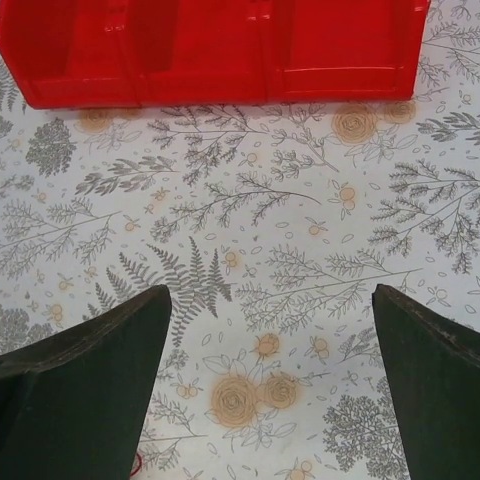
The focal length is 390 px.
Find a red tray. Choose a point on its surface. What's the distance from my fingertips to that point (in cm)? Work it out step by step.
Where the fingertips would meet: at (270, 295), depth ≈ 14.9 cm
Red tray: at (72, 52), depth ≈ 41.6 cm
Forward = object depth − fingertip depth = 41.6 − 14.9 = 26.7 cm
Right of the fingertips ≈ -21.5 cm
Down from the fingertips ≈ -22.5 cm
Straight-line distance = √(forward² + right² + down²) = √(26.7² + (-21.5)² + (-22.5)²) = 41.0 cm
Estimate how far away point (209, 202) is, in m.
0.36
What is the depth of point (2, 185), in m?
0.41
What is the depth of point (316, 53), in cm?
36.6
